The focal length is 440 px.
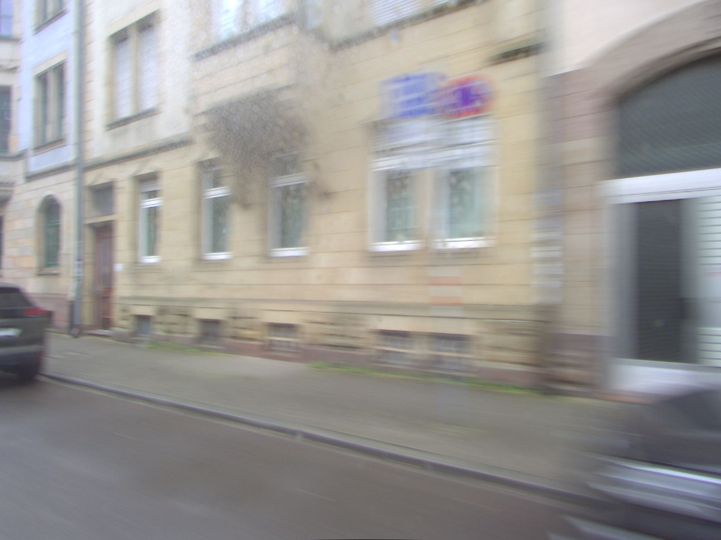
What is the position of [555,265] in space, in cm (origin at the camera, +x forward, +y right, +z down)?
(569, 252, -6)

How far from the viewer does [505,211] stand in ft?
19.9

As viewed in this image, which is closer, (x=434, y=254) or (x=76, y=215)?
(x=434, y=254)

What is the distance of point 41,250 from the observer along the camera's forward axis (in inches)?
538

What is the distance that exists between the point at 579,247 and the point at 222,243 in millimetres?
7432

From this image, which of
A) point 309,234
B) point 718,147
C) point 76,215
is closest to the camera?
point 718,147

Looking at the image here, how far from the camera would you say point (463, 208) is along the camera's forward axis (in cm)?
700

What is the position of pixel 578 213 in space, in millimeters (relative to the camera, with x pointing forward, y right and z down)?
(5553, 2749, -680)

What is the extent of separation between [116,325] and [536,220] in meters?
10.2

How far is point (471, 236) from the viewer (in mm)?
6732

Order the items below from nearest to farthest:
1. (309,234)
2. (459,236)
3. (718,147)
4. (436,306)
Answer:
1. (718,147)
2. (436,306)
3. (459,236)
4. (309,234)

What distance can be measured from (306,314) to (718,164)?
6.05 metres

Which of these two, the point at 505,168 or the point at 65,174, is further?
the point at 65,174

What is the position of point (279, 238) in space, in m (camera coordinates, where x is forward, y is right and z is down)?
(8.90, -1.62, -0.61)

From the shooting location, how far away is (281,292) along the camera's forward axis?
8.23 m

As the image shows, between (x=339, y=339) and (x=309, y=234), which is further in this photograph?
(x=309, y=234)

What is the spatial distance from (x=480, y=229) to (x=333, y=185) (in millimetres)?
2564

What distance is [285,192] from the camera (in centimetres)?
908

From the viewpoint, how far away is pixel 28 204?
46.3ft

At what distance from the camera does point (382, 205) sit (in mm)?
7828

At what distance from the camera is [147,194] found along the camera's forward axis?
440 inches

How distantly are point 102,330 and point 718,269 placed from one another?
42.0 feet

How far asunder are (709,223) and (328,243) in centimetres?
527
